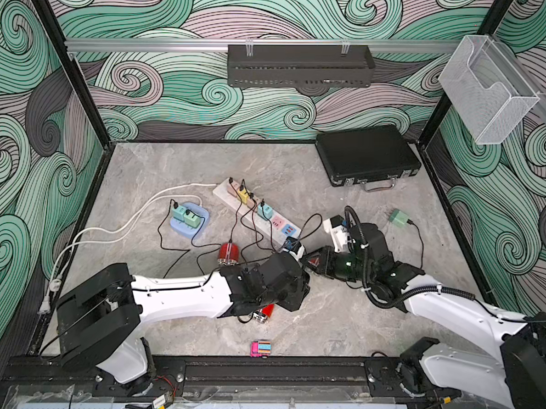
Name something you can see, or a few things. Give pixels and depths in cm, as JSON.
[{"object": "pink striped small box", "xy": [258, 348], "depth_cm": 76.5}]
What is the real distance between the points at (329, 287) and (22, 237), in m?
0.80
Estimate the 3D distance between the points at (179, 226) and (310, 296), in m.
0.41
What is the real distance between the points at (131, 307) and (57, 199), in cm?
68.5
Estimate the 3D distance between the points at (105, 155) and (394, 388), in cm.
114.8
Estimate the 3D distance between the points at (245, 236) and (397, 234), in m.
0.45
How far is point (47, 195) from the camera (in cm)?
93.1
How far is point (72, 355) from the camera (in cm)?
42.1
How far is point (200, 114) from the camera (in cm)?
119.1
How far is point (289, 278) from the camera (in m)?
0.62
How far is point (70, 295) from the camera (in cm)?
46.6
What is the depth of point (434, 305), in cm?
54.9
